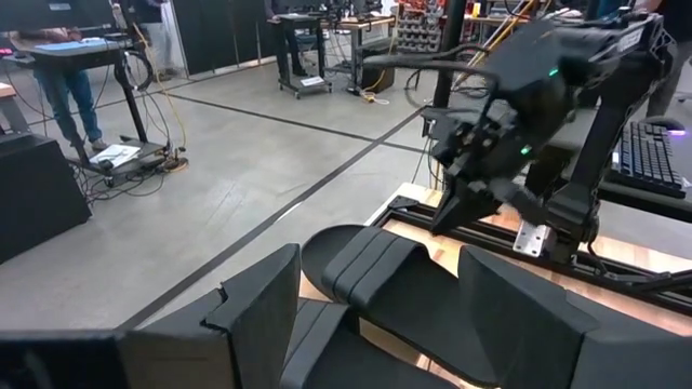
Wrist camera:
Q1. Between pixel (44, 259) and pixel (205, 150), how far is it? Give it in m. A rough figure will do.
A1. around 1.5 m

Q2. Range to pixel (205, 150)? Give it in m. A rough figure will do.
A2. around 3.2 m

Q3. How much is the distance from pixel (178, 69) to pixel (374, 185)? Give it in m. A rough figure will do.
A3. around 4.2 m

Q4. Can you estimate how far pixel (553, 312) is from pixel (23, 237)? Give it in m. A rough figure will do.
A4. around 2.8 m

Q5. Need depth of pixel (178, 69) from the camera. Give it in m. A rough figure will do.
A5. around 5.2 m

